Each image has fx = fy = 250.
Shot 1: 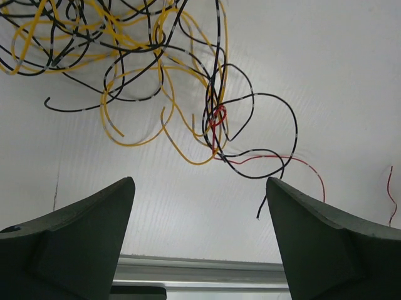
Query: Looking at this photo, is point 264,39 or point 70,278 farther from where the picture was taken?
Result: Point 264,39.
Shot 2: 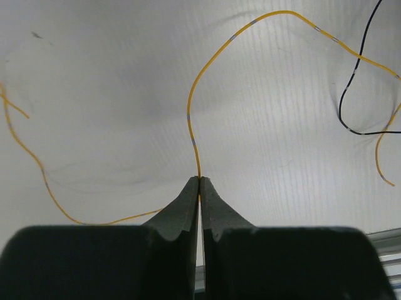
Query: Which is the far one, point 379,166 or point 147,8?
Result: Point 379,166.
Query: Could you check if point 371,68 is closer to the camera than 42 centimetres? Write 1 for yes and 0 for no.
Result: 1
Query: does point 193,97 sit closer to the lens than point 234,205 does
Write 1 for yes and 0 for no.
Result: 1
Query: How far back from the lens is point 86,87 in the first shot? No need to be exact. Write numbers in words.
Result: Eighteen centimetres.
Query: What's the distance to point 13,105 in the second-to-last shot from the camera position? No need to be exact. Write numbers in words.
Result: Eighteen centimetres.
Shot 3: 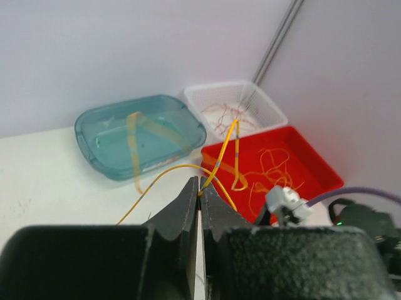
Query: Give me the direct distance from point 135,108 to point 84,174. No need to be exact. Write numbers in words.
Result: Twenty-seven centimetres.
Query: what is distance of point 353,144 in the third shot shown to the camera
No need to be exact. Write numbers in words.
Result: Seventy-nine centimetres.
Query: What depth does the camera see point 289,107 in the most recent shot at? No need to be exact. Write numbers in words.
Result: Ninety-eight centimetres.
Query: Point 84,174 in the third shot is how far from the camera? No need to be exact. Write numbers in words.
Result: Seventy centimetres.
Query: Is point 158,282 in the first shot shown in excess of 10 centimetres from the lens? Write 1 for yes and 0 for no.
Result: 1
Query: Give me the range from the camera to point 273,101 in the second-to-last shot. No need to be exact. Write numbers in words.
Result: Twenty centimetres.
